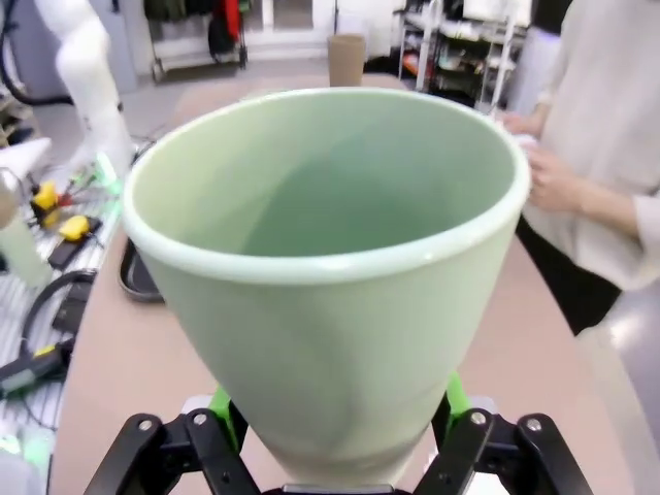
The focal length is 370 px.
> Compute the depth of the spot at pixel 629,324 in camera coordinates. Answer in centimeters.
Approx. 145 cm.
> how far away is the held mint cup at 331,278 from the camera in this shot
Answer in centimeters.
Approx. 5 cm.
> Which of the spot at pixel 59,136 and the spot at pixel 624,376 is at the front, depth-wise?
The spot at pixel 624,376.
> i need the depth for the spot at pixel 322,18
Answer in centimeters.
Approx. 353 cm.
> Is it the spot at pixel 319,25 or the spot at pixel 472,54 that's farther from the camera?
The spot at pixel 319,25.
